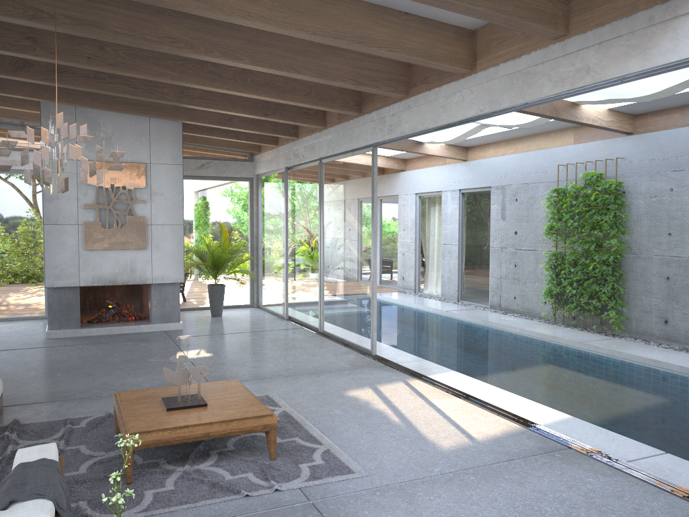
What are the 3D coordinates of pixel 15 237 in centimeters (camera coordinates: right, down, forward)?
(-586, -38, 1061)

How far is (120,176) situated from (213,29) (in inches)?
169

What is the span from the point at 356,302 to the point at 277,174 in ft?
12.5

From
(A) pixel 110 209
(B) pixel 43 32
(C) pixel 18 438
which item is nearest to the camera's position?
(C) pixel 18 438

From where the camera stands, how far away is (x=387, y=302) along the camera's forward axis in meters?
13.7

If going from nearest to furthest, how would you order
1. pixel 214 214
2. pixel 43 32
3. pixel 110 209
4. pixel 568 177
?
1. pixel 43 32
2. pixel 110 209
3. pixel 568 177
4. pixel 214 214

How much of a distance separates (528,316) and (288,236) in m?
4.70

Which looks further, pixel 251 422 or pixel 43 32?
pixel 43 32

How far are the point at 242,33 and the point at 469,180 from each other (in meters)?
7.81

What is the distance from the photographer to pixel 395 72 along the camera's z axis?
651 centimetres

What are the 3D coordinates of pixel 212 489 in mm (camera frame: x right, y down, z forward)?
(-850, 1493, 3854)

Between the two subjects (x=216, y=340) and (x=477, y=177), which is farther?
(x=477, y=177)

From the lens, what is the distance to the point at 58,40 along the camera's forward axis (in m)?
6.19

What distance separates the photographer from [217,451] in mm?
4496

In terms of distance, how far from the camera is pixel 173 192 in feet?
31.5

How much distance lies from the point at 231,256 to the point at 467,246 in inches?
207

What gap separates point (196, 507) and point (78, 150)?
8.00 ft

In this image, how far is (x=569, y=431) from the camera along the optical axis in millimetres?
4981

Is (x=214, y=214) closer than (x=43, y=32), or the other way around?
(x=43, y=32)

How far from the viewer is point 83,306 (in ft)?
36.3

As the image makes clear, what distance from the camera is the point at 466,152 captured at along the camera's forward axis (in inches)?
507

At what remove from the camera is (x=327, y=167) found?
9134 millimetres

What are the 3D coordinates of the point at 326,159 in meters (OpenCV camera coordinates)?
(-0.27, -1.51, 9.14)
